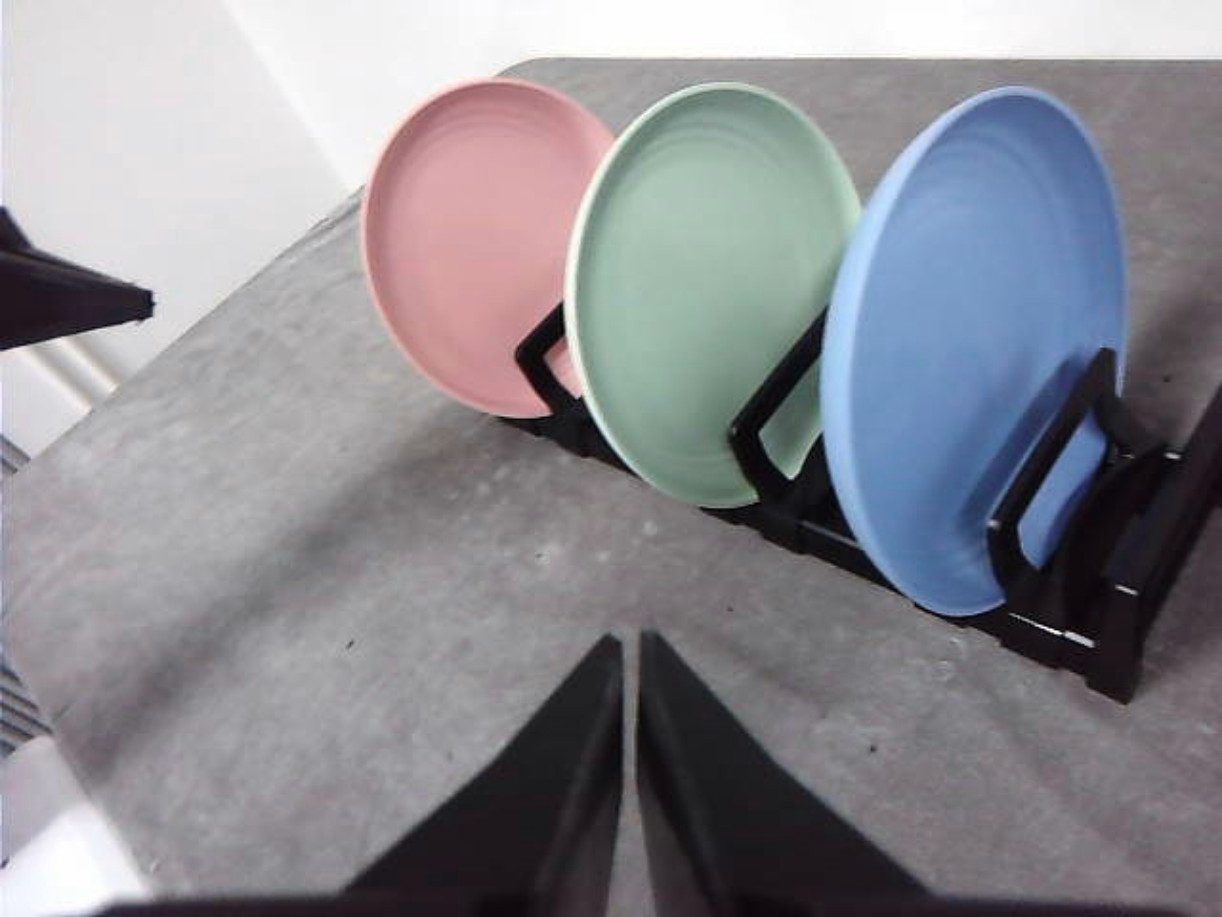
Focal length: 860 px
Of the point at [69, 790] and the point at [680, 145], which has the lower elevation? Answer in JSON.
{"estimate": "point at [69, 790]"}
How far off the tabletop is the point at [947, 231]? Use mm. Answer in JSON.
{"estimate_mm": 149}
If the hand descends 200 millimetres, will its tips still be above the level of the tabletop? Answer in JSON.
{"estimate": true}
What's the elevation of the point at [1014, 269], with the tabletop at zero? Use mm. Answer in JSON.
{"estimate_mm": 109}
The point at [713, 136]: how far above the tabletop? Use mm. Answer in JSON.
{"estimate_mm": 165}
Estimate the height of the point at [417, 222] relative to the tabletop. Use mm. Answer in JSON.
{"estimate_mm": 142}
